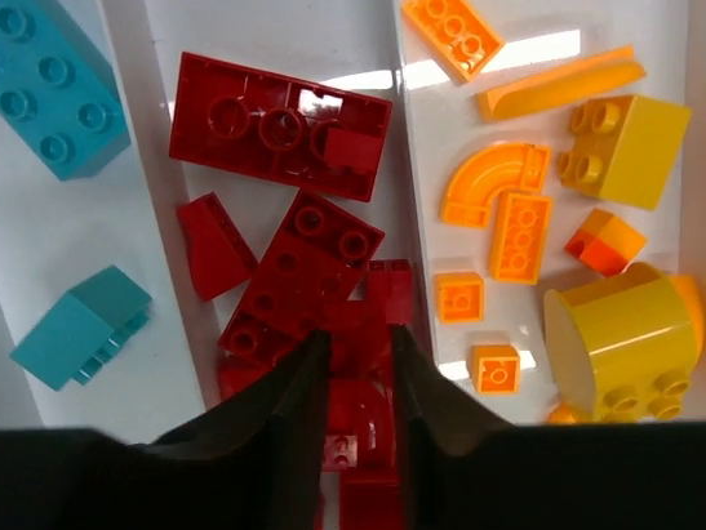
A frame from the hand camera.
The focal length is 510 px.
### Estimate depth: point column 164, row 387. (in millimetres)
around 207 millimeters

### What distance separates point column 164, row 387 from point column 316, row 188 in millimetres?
around 108 millimeters

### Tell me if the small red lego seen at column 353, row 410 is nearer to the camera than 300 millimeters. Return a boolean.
true

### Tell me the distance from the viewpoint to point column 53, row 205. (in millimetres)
around 187 millimeters

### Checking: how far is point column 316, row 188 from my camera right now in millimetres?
around 160 millimeters

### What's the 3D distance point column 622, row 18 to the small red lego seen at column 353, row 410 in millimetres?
around 163 millimeters

